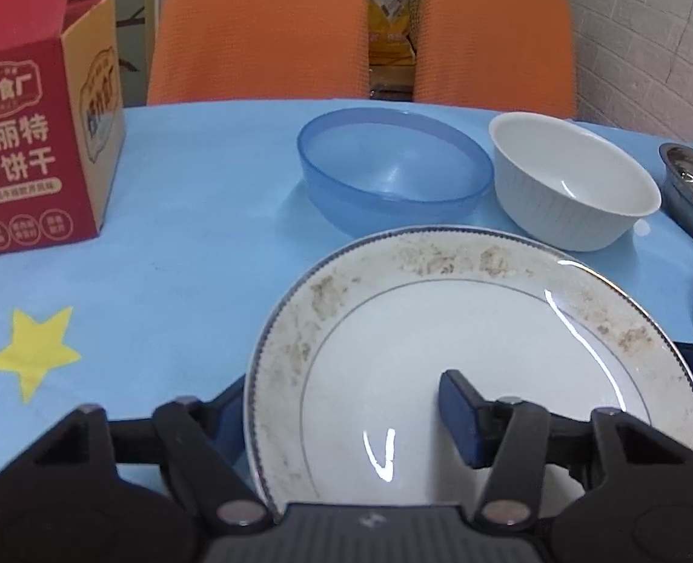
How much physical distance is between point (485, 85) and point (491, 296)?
722 millimetres

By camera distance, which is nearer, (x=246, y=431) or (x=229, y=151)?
(x=246, y=431)

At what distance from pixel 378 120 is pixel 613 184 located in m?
0.160

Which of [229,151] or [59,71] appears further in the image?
[229,151]

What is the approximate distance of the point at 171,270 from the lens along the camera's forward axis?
7.83 inches

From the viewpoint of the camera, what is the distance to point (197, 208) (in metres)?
0.233

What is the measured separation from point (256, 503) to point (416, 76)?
805 millimetres

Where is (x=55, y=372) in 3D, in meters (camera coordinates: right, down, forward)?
(-0.118, 0.037, 0.151)

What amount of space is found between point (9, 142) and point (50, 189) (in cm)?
3.2

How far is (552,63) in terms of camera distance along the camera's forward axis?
77.0cm

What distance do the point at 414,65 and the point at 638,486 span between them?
1161 millimetres

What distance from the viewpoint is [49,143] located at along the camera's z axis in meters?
0.164

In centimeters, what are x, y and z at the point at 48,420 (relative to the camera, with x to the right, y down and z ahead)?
(-11.3, 5.2, 13.7)

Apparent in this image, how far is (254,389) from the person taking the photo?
0.126 metres

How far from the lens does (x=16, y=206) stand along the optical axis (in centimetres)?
17.7

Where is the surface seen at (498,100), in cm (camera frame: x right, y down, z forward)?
(29.1, -35.1, 78.8)

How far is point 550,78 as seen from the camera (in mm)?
784

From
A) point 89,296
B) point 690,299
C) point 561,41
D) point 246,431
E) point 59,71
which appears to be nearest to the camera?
point 246,431

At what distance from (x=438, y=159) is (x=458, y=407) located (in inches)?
6.55

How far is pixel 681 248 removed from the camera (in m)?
0.254

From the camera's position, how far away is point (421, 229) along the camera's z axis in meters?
0.185

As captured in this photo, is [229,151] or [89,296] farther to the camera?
[229,151]

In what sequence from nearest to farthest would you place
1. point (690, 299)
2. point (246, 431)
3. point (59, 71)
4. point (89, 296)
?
point (246, 431)
point (59, 71)
point (89, 296)
point (690, 299)
